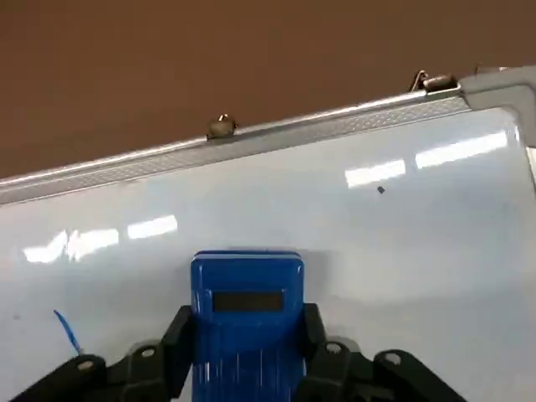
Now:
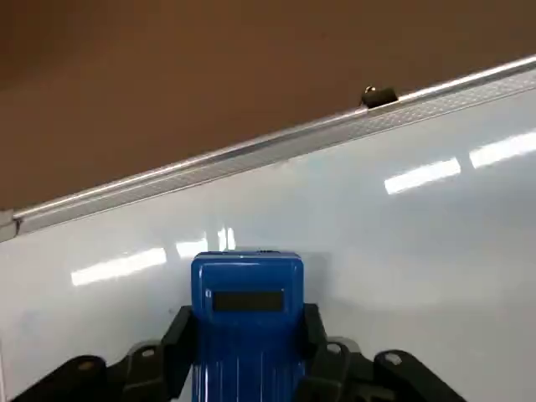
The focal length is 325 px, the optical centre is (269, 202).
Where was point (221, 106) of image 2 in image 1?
[82, 120]
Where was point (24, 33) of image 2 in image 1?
out of view
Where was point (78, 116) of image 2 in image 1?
out of view
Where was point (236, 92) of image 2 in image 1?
[97, 107]
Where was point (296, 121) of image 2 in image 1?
[150, 141]
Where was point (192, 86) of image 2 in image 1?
[56, 96]
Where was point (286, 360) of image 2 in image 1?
moved
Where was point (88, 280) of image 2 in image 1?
out of view
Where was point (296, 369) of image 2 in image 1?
moved
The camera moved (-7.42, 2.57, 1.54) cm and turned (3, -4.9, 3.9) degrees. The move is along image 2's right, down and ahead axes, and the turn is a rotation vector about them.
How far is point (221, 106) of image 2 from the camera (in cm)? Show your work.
Match in image 1: (82, 120)
Lens distortion: small
Without the rotation = (82, 120) rotated by (-3, 4.9, -3.9) degrees = (115, 152)
Disparity in x = 115 − 221 = -106 px
Pixels from centre = 115 − 269 = -154 px
Depth = (focal length × move right − pixels from centre × move ahead) / disparity = (325 × (-7.42) − (-154) × 1.54) / (-106) = (-2411.5 − (-237.16)) / (-106) = -2174.34 / (-106) = 20.5 cm
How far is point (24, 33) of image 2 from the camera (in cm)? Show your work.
Match in image 1: out of view, so can't triangulate
Depth by eye ≈ 23.5 cm
